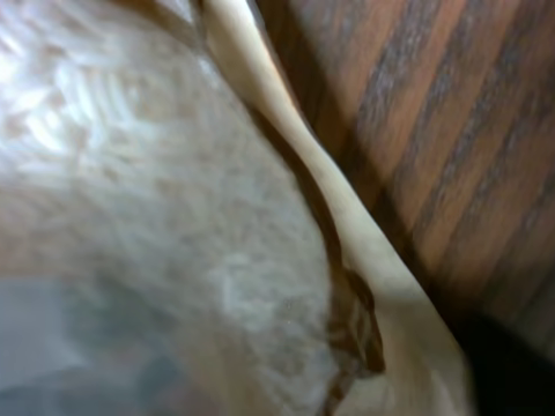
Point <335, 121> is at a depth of 8.2cm.
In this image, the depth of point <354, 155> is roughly 8.4cm.
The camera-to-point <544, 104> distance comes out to 7.4cm.
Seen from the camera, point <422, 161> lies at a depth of 8.2cm.
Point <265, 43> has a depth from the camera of 7.6cm.
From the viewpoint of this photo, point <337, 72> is 7.8cm away.
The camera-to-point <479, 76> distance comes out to 7.4cm.
